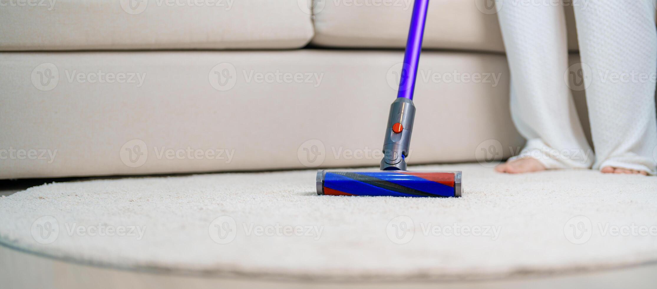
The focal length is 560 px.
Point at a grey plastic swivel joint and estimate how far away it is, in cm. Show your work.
Position in the image: (398, 134)
Edges: (391, 170), (404, 98)
Size in pixels = sqrt((404 - 391)^2 + (170 - 98)^2) = 73 px
Real size: about 13.4 cm
Distance from the camera = focal length * real size / size in pixels = 560 * 13.4 / 73 = 102.8 cm
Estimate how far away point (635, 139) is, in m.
1.286
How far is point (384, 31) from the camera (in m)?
1.341
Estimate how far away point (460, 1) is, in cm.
136.4
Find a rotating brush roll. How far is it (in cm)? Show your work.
Position in the image: (389, 183)
Edges: (316, 182), (460, 184)
Size in pixels = sqrt((460 - 316)^2 + (184 - 182)^2) = 144 px
Real size: about 23.6 cm
Distance from the camera = focal length * real size / size in pixels = 560 * 23.6 / 144 = 91.8 cm
